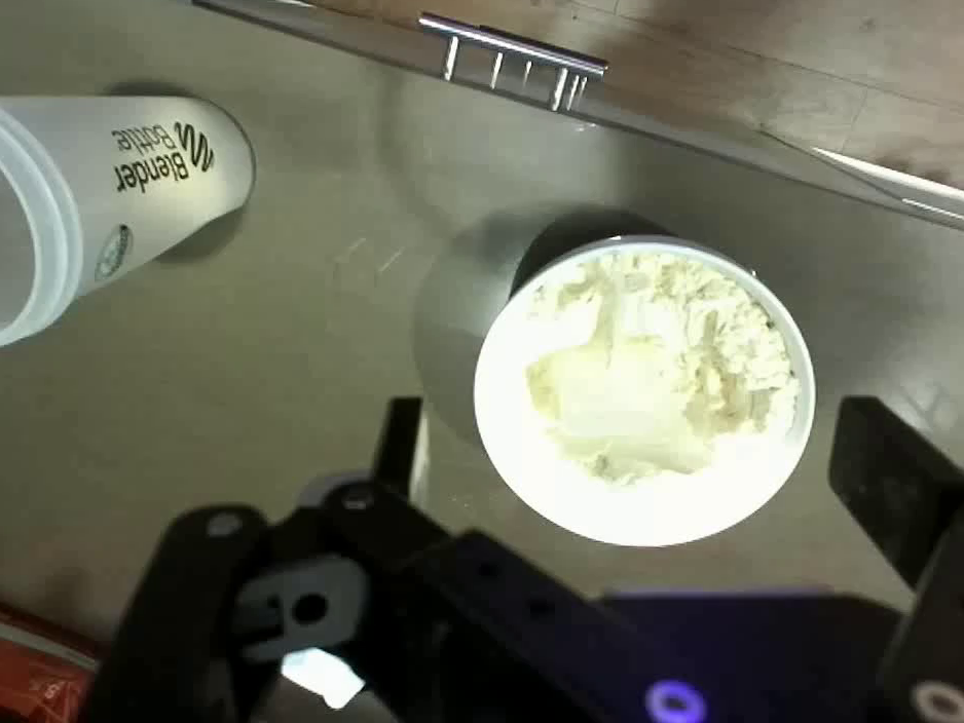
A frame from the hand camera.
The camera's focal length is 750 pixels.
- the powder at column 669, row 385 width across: 12.1 centimetres
